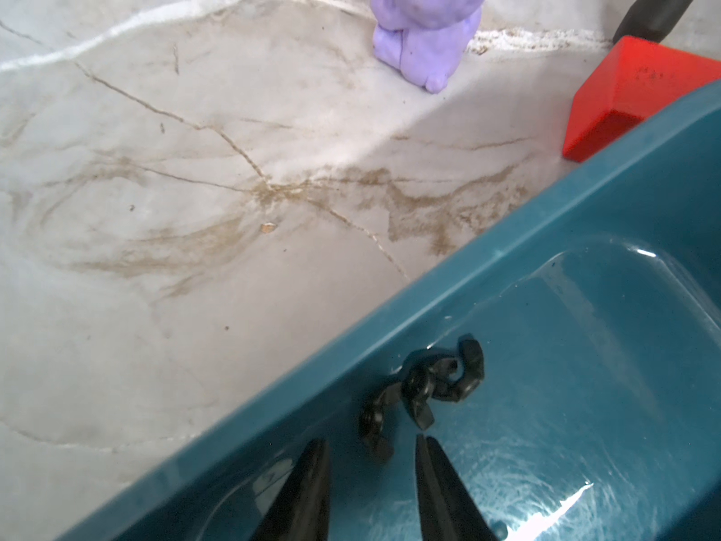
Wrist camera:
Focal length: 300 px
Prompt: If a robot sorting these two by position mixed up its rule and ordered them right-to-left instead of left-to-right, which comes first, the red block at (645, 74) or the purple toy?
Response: the red block

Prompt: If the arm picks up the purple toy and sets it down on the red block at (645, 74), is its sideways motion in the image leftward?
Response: no

